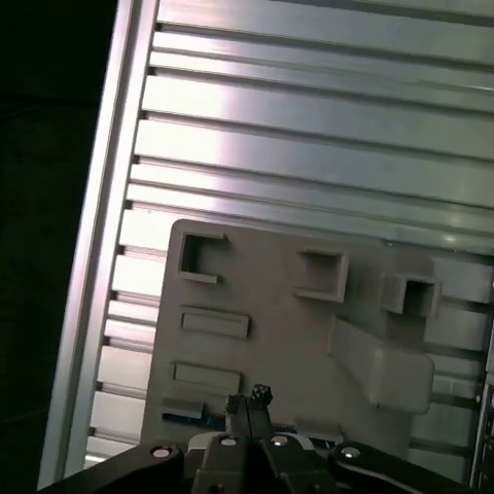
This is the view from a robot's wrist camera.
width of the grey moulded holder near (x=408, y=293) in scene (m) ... 0.042
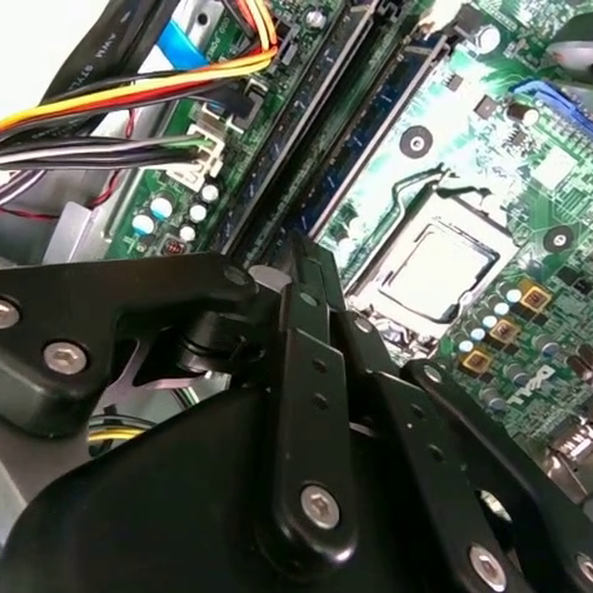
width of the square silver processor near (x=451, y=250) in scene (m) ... 0.054
